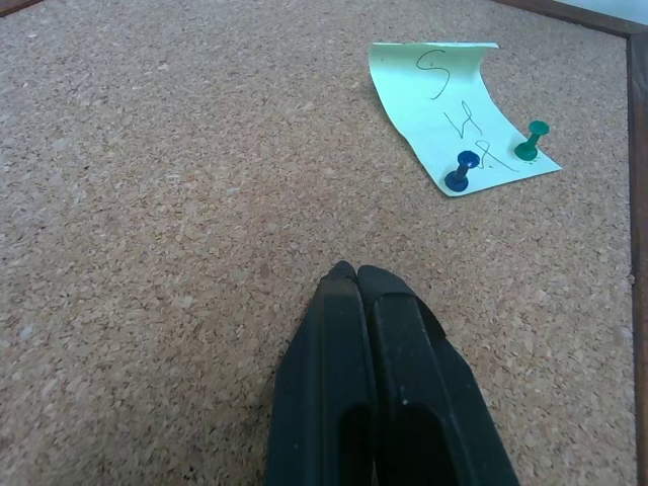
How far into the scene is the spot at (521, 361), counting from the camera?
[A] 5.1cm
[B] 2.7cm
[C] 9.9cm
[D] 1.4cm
C
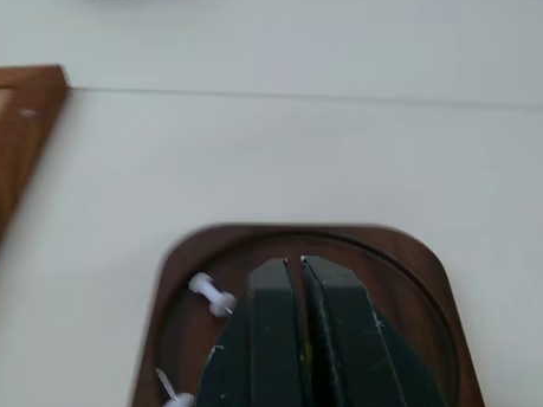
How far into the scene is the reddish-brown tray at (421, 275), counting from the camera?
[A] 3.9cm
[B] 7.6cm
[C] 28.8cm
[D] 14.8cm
D
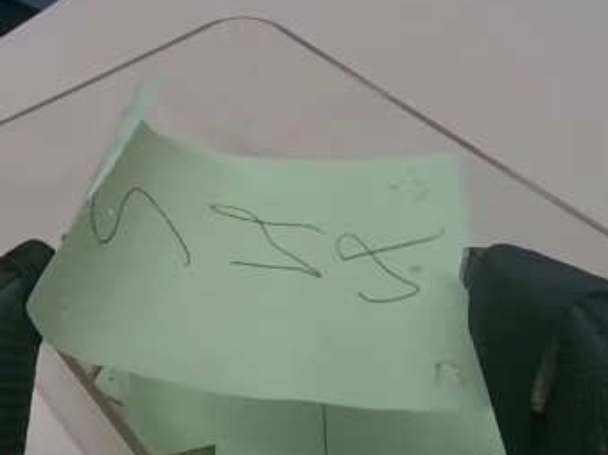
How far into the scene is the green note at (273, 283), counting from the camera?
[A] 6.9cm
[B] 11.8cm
B
